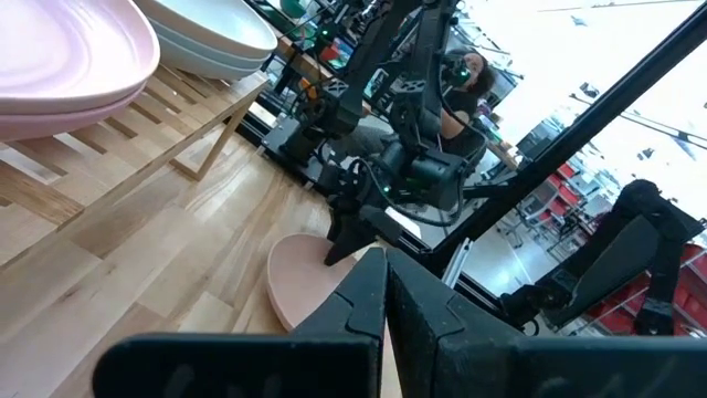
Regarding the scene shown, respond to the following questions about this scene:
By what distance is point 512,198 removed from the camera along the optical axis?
2.183 ft

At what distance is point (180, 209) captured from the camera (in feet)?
1.394

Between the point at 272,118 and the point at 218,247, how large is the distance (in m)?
0.415

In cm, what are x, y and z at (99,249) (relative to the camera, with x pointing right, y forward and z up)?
(-23.3, 32.2, -4.3)

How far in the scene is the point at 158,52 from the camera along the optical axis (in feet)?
0.583

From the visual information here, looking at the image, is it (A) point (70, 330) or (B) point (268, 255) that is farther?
(B) point (268, 255)

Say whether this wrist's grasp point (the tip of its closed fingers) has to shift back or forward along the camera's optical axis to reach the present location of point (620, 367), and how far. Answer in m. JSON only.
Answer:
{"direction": "back", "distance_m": 0.074}

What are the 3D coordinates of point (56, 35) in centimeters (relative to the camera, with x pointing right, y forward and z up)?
(-13.3, 15.8, 7.4)

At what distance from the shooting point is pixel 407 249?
2.445ft

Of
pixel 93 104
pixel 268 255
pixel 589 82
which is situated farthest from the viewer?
pixel 589 82

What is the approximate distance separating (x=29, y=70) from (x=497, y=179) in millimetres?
659

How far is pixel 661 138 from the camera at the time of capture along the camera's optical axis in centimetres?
414.1

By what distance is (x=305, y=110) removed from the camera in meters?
0.656

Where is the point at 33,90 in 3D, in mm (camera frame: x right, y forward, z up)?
(-109, 119, 38)

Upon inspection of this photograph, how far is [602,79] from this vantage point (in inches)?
161.47

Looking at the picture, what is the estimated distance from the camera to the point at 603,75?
4092mm

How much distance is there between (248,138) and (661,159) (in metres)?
5.132

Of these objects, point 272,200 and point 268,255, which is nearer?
point 268,255

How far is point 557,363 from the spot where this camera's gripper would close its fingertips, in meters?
0.075

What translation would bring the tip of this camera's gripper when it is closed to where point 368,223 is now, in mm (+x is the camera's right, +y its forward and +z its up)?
(6, 347, -9)

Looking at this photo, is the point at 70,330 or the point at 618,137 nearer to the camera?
the point at 70,330

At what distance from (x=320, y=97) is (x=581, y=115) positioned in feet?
1.456

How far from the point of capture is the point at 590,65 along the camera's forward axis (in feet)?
13.568

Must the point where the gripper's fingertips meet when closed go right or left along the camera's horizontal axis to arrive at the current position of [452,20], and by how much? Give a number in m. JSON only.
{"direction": "right", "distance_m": 0.132}

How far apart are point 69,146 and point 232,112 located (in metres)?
0.178

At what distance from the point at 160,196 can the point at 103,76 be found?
0.298 m

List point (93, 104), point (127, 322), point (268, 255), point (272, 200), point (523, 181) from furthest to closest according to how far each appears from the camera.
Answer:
point (523, 181), point (272, 200), point (268, 255), point (127, 322), point (93, 104)
